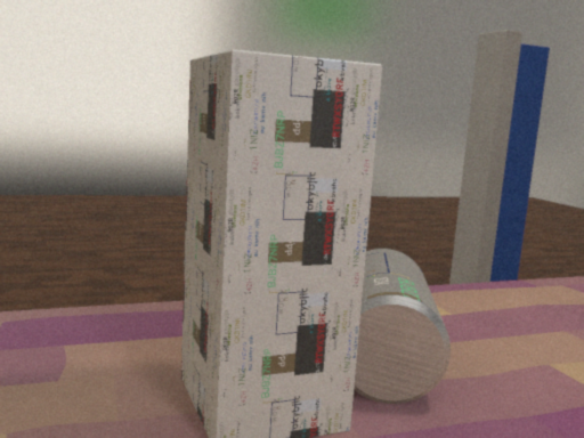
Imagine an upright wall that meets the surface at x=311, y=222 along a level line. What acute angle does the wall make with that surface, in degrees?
0 degrees
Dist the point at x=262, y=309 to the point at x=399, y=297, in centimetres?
9.1 cm
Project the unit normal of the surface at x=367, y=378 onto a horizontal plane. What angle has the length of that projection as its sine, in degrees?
90 degrees
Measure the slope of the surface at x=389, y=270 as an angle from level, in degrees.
2 degrees
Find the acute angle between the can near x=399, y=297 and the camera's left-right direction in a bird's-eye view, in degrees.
84 degrees
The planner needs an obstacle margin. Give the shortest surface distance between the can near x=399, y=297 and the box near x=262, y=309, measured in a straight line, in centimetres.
0.6 cm
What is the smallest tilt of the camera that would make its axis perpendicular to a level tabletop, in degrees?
79 degrees
